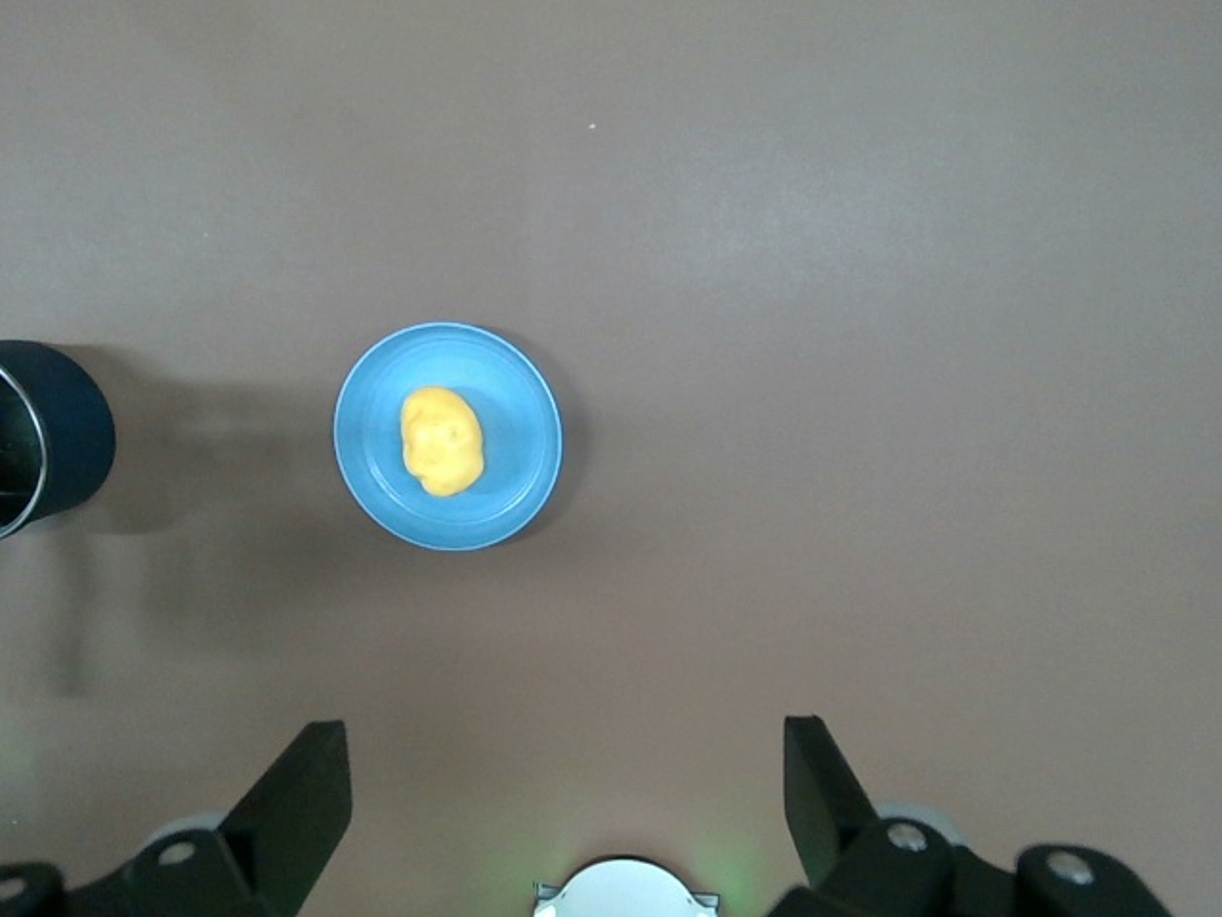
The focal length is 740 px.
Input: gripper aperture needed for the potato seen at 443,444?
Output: Approximately 6.5 centimetres.
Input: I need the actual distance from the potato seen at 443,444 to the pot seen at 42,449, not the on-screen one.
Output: Approximately 31.6 centimetres.
